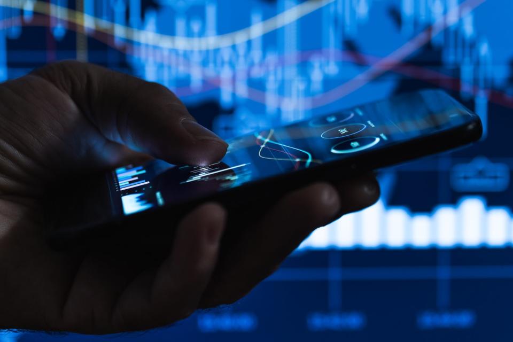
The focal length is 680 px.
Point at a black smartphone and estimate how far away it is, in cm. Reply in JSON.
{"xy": [262, 166], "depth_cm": 22.7}
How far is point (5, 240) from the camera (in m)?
0.244
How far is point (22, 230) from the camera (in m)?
0.250
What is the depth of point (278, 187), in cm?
21.2
